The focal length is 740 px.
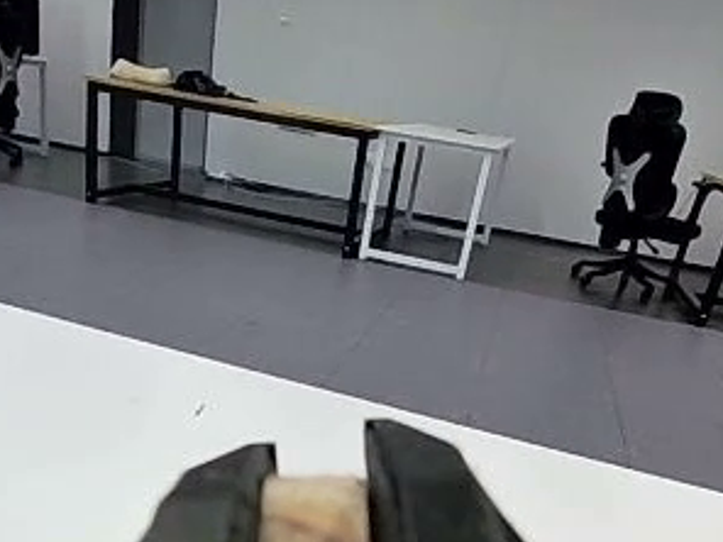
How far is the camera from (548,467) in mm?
422

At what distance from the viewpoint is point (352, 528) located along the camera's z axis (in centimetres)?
7.2

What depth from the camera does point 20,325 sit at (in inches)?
19.57

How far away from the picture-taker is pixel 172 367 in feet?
1.562

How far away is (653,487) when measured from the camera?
420 millimetres

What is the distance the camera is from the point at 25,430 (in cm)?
36.1

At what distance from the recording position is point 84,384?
0.428 m

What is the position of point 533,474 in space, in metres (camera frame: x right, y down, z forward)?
(0.096, 0.113, 0.410)

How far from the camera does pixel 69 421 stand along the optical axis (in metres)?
0.380

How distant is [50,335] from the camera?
492 millimetres
